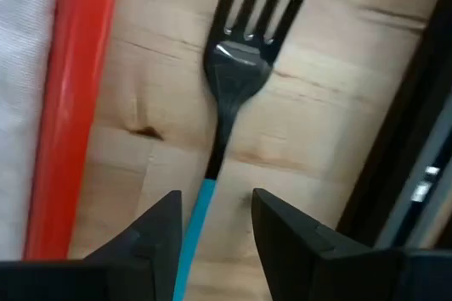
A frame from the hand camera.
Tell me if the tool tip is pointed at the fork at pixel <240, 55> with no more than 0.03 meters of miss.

no

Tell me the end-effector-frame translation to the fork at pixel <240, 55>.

right: 0.007 meters; up: 0.054 meters; forward: 0.006 meters

